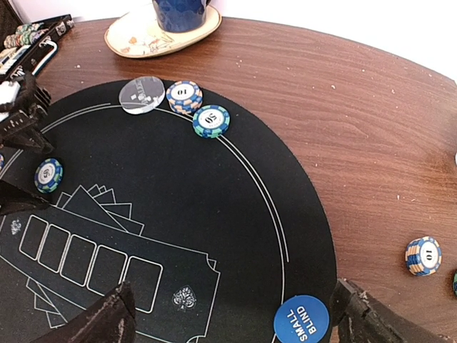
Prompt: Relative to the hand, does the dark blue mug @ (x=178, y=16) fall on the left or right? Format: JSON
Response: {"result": "left"}

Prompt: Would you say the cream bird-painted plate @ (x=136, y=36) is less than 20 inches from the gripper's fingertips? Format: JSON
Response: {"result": true}

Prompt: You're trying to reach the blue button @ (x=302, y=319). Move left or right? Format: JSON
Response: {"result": "right"}

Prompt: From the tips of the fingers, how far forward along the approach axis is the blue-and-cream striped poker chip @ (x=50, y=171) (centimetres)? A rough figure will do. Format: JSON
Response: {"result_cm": 14}

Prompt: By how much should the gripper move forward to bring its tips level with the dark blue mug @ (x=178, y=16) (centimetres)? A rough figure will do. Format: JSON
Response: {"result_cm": 32}

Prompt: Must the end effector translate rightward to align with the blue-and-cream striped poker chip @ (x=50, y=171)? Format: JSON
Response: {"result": false}

